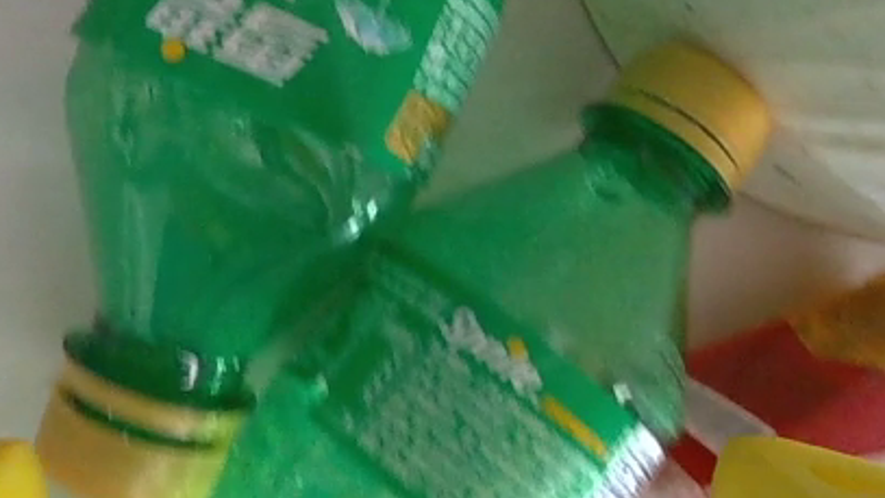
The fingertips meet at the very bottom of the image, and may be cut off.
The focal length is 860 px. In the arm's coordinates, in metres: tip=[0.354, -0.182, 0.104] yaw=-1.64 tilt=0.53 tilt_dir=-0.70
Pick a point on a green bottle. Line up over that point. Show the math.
Green bottle: pixel (429, 481)
Spot straight below the gripper: (288, 383)
Gap right in the image ≈ 0.017 m
Gap up in the image ≈ -0.011 m
Image right, in the arm's axes = (cos(yaw), sin(yaw)) = (cos(-1.64), sin(-1.64)) = (-0.069, -0.998)
Image up, in the arm's axes = (-sin(yaw), cos(yaw)) = (0.998, -0.069)
Move = gap right * image right + gap up * image up = 0.017 * (-0.069, -0.998) + (-0.011) * (0.998, -0.069) = (-0.012, -0.016) m
New position = tip + move = (0.354, -0.182) + (-0.012, -0.016) = (0.342, -0.198) m
Length of the move = sqrt((-0.012)^2 + (-0.016)^2) = 0.02000 m
Lined up already (within 0.02 m)? 0.02000 >= 0.02, so no
